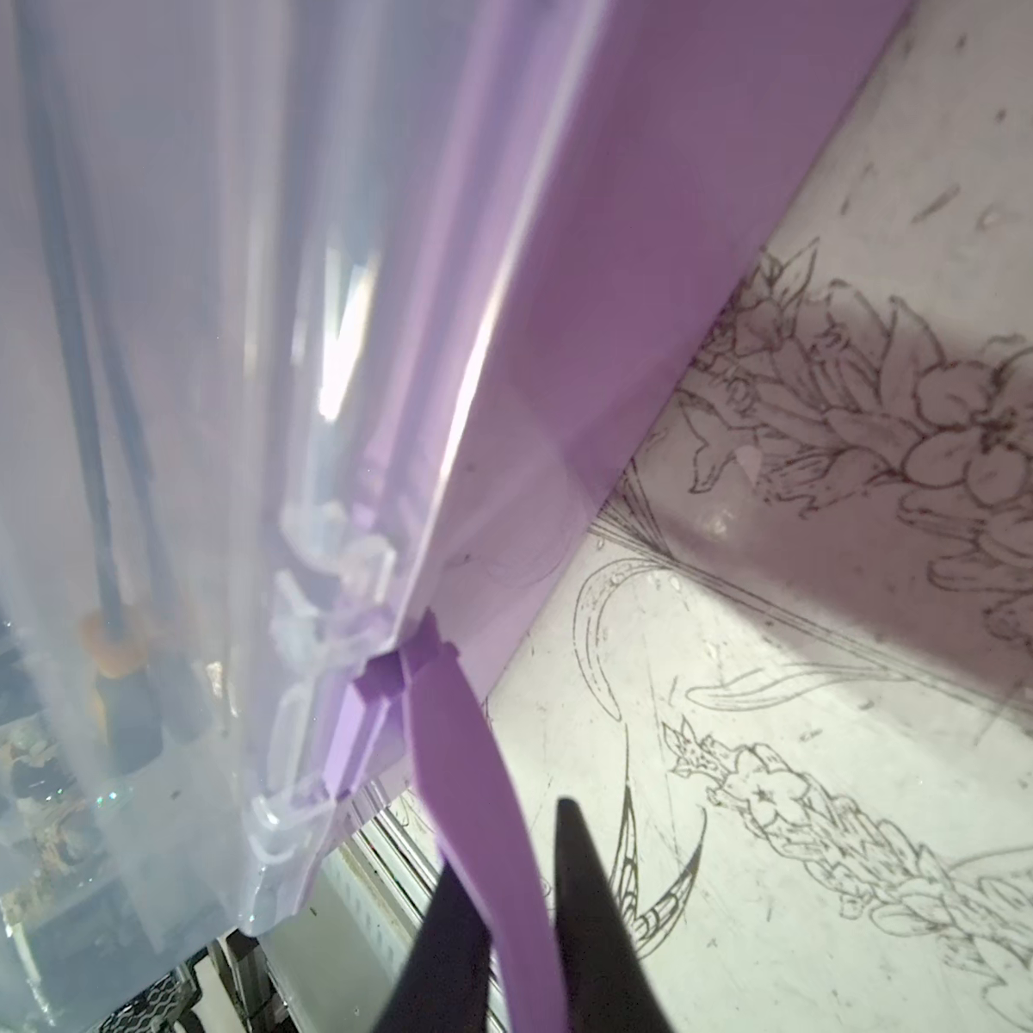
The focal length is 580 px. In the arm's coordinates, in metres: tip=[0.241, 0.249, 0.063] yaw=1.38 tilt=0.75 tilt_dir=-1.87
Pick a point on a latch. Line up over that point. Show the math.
Latch: at (475, 806)
Spot straight below the gripper: (691, 668)
Error right in the image ≈ 0.005 m (as if seen from straight overhead; perspective puts the point's pixel left of the landing spot)
Error up in the image ≈ 0.021 m (as if seen from straight overhead; perspective puts the point's pixel below the landing spot)
Image right, in the arm's axes = (cos(yaw), sin(yaw)) = (cos(1.38), sin(1.38)) = (0.190, 0.982)
Image up, in the arm's axes = (-sin(yaw), cos(yaw)) = (-0.982, 0.190)
Move = error right × image right + error up × image up = 0.005 × (0.190, 0.982) + 0.021 × (-0.982, 0.190) = (-0.020, 0.009) m
New position = tip + move = (0.241, 0.249) + (-0.020, 0.009) = (0.221, 0.258) m
Length of the move = √((-0.020)² + 0.009²) = 0.022 m
Lined up to begin with (within 0.02 m)? 0.022 ≥ 0.02, so no
